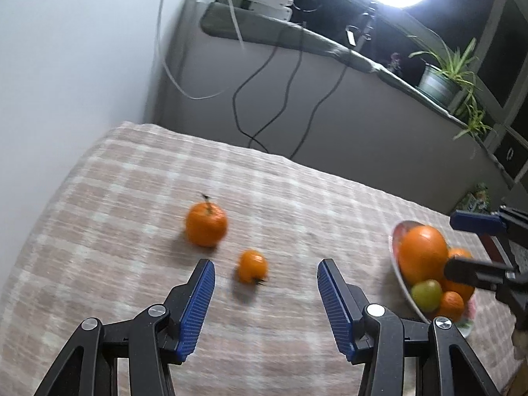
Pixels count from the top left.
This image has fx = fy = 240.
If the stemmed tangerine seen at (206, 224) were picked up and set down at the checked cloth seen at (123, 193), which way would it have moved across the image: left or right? Left.
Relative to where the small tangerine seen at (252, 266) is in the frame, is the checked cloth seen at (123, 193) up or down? Up.
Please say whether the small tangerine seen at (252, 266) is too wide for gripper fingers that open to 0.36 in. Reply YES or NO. YES.
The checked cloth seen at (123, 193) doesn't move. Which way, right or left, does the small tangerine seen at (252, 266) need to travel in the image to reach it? Left.
